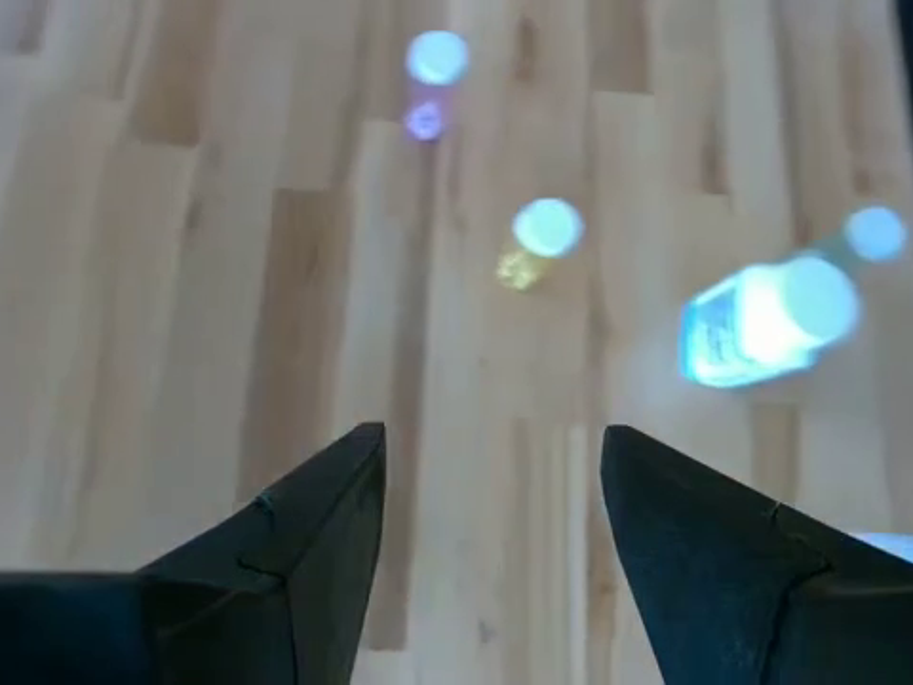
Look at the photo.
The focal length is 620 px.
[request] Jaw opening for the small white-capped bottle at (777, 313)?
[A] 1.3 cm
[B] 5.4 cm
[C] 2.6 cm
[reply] B
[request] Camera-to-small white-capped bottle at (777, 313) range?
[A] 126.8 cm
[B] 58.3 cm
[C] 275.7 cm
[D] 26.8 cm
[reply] D
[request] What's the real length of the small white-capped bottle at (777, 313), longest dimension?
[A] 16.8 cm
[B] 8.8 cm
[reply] B
